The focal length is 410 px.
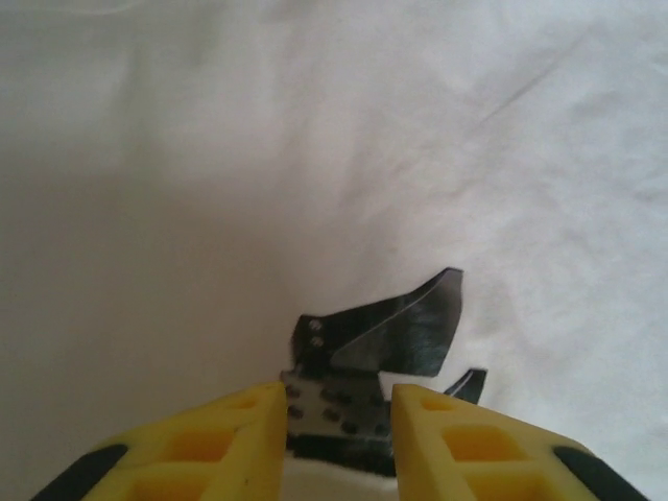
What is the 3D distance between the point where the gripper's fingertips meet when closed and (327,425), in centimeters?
2.1

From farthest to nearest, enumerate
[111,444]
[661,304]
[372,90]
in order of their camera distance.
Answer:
[661,304]
[372,90]
[111,444]

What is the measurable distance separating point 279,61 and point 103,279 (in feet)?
0.25

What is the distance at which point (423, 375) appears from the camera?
0.12 m

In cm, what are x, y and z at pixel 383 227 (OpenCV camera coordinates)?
(1.5, -0.8, 12.3)

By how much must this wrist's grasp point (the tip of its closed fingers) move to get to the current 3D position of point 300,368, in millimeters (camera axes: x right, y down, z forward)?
(-10, -3, 17)

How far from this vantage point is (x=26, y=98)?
0.10 m

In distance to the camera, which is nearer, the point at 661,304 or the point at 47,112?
the point at 47,112

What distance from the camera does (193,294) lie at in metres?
0.10

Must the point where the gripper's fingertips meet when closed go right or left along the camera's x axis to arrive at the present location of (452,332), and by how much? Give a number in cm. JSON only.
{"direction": "right", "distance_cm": 3.5}

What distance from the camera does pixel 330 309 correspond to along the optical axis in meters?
0.12

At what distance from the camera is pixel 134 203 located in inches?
4.11

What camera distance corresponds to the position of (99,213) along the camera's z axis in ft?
0.33

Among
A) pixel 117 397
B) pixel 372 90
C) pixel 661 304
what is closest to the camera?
pixel 117 397

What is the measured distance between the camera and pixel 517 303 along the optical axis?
0.13 m

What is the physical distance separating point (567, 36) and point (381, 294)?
127 mm

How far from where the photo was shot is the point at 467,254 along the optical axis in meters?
0.13

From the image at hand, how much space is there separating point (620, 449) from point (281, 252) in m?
0.13

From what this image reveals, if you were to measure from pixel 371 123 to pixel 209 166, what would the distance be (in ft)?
0.17

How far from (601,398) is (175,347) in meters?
0.14

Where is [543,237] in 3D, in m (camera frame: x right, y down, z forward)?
(0.072, -0.005, 0.140)

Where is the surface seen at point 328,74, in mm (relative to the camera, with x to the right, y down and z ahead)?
(-1, -54, 125)

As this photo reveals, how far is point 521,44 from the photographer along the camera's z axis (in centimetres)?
14.9

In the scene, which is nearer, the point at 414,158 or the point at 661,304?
the point at 414,158

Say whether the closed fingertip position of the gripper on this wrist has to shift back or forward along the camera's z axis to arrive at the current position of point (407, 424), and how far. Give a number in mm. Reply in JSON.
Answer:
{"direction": "back", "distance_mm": 18}

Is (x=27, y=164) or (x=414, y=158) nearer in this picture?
(x=27, y=164)

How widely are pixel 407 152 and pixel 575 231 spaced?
69 mm
